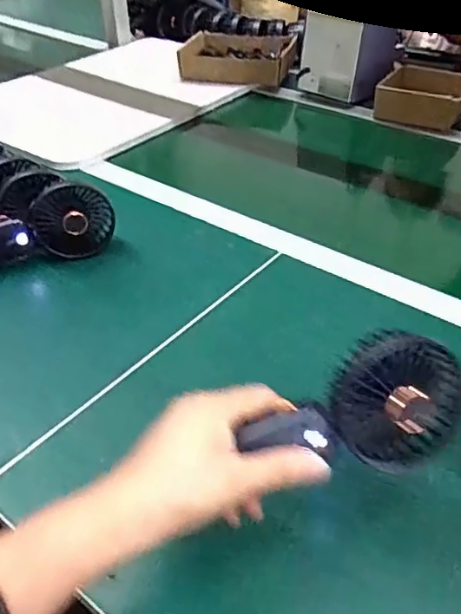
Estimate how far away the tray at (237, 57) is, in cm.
120.6
